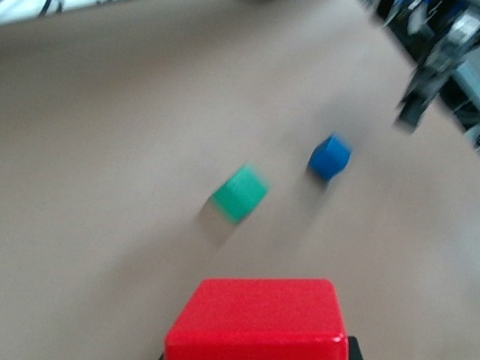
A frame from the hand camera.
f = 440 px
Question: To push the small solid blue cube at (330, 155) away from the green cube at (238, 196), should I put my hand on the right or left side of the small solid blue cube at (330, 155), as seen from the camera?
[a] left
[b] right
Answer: a

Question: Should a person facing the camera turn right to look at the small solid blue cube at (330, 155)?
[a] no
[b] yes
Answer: a

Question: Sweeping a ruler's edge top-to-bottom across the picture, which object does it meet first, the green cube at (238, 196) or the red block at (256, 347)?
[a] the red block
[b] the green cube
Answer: b

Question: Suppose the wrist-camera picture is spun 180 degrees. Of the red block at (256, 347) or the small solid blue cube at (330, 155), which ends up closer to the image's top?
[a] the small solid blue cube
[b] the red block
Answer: b

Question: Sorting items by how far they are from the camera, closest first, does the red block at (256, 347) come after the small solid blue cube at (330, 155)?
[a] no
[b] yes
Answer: a

